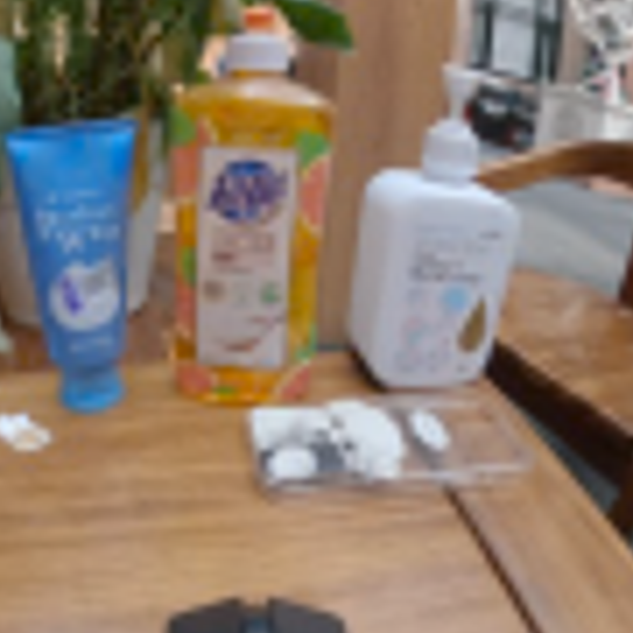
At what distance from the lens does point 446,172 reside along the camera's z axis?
340 mm

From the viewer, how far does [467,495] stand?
0.295m

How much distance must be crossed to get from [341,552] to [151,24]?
2.286 ft

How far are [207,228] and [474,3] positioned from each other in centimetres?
762.4

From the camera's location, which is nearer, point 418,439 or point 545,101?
point 418,439

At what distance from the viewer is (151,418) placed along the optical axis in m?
0.332

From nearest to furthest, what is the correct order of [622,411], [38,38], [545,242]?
[38,38], [622,411], [545,242]

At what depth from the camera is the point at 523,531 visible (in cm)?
27.4

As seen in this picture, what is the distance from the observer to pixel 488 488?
0.303m

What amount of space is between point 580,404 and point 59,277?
2.195ft

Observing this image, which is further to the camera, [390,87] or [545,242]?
[545,242]

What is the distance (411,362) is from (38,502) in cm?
22.6

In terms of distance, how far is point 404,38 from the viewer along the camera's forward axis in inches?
53.22

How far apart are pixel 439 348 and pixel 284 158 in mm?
150

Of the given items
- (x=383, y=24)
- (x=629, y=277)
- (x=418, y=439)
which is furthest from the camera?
(x=383, y=24)

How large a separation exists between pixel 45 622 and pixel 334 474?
149 mm

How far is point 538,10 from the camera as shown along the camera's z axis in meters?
6.666

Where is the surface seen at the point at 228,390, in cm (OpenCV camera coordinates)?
(-4.9, 4.1, 34.4)

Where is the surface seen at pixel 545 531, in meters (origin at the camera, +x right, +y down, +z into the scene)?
(0.115, 0.099, 0.276)

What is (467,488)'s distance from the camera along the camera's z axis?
0.986ft

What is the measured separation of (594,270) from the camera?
9.030 ft

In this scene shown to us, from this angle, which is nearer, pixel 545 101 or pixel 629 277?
pixel 629 277

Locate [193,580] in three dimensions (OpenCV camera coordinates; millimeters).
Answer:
(-49, 105, 229)
